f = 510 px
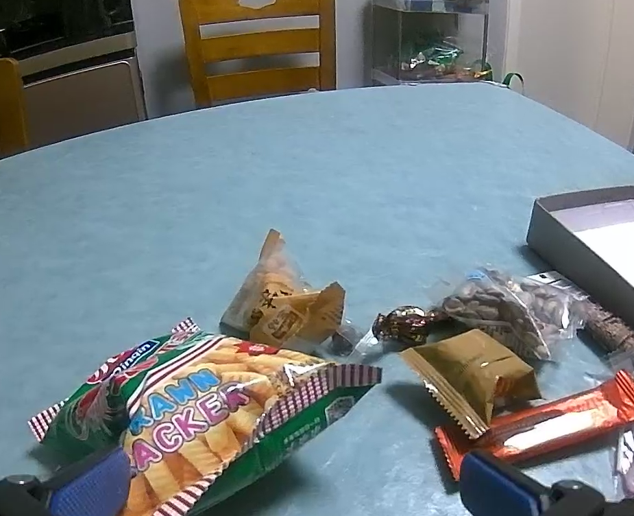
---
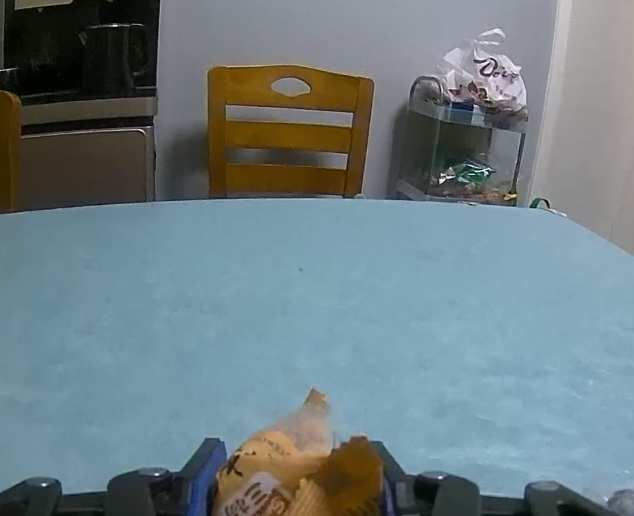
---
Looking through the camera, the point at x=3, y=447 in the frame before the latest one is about 0.234m away.
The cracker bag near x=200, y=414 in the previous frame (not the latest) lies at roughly 0.176m from the camera.
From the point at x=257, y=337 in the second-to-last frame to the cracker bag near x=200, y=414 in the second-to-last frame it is 0.094m.
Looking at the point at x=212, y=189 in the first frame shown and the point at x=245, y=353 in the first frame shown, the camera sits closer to the point at x=245, y=353 in the first frame shown.
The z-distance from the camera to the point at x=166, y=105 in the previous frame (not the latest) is 1.475m.
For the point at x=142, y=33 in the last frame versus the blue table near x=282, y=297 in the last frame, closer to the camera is the blue table near x=282, y=297 in the last frame.
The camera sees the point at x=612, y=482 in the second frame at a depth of 0.214m.
